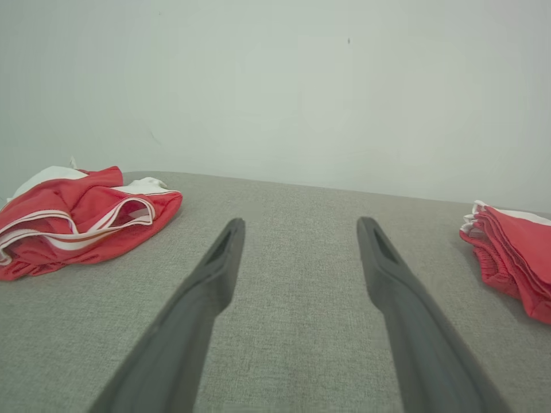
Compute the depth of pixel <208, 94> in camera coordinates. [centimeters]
roughly 63.6 cm

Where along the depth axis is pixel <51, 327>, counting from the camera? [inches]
roughly 9.1 in

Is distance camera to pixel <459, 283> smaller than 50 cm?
yes

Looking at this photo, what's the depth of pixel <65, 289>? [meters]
roughly 0.266 m

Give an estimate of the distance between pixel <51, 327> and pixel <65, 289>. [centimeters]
roughly 4.4 cm

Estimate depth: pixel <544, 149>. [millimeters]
roughly 595 mm

